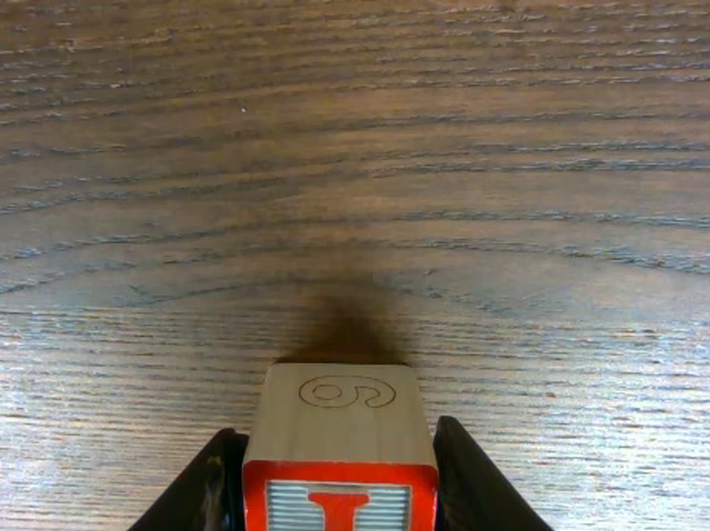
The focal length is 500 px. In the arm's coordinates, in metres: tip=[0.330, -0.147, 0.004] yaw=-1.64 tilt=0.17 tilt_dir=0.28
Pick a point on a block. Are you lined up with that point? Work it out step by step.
Block: at (339, 471)
Going straight down, the gripper lands at: (318, 454)
Offset right in the image ≈ 0.004 m
Offset up in the image ≈ 0.013 m (measured in the arm's xy plane; from this camera angle, the point appears below the landing spot)
Image right, in the arm's axes = (cos(yaw), sin(yaw)) = (cos(-1.64), sin(-1.64)) = (-0.069, -0.998)
Image up, in the arm's axes = (-sin(yaw), cos(yaw)) = (0.998, -0.069)
Move = offset right · image right + offset up · image up = 0.004 · (-0.069, -0.998) + 0.013 · (0.998, -0.069) = (0.013, -0.005) m
Target = tip + move = (0.330, -0.147) + (0.013, -0.005) = (0.343, -0.152) m
Length of the move = √(0.013² + (-0.005)²) = 0.014 m
Lined up (within 0.02 m)? 0.014 < 0.02, so yes
